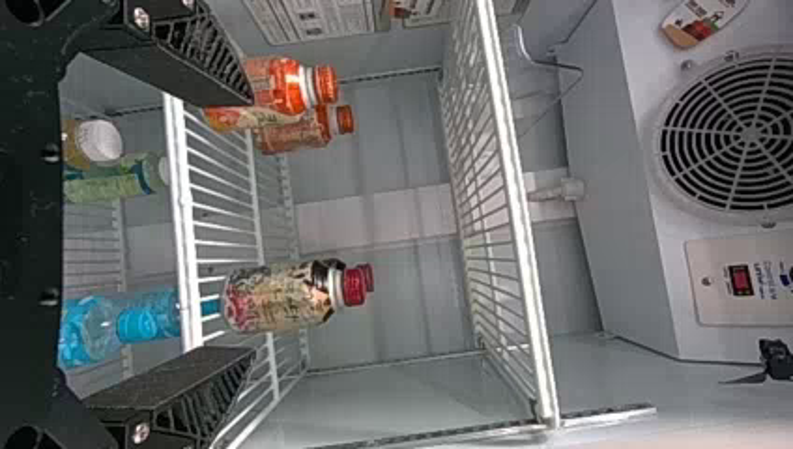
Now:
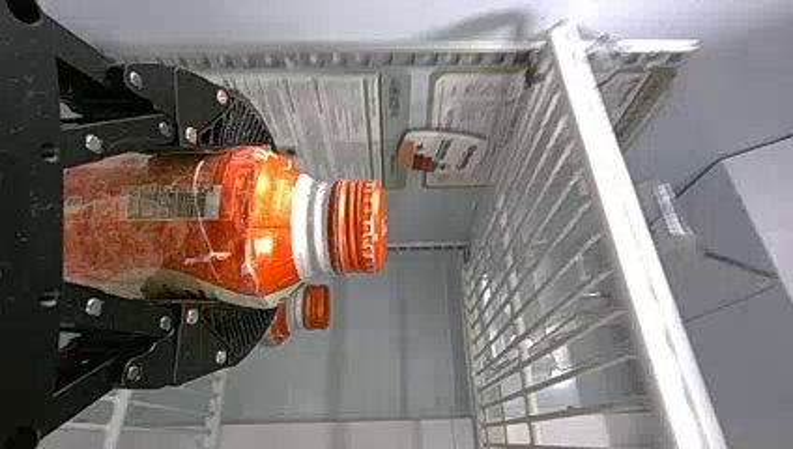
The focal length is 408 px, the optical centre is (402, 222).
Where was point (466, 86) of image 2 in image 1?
out of view
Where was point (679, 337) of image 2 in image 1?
[506, 101]
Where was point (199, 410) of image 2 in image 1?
[276, 198]
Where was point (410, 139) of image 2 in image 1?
out of view
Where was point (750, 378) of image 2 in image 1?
[607, 133]
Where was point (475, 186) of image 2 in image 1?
[440, 23]
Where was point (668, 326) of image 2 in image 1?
[502, 97]
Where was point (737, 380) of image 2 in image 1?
[602, 136]
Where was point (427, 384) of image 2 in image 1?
[420, 167]
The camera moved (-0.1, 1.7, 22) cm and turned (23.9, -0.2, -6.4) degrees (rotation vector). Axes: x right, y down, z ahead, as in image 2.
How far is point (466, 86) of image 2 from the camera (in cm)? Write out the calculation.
In image 1: out of view, so can't triangulate
Estimated depth ≈ 27.5 cm
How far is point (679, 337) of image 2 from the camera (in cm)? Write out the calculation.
In image 1: (506, 101)
Lens distortion: small
Without the rotation = (506, 101) rotated by (-23.9, 0.2, 6.4) degrees = (508, 287)
Shift in x = 508 - 679 = -171 px
Pixels from centre = 508 - 402 = 106 px
Depth = (focal length · move right - pixels from centre · move ahead) / shift = (408 · (-0.1) - 106 · 22) / (-171) = (-40.8 - 2332) / (-171) = -2372.8 / (-171) = 13.9 cm
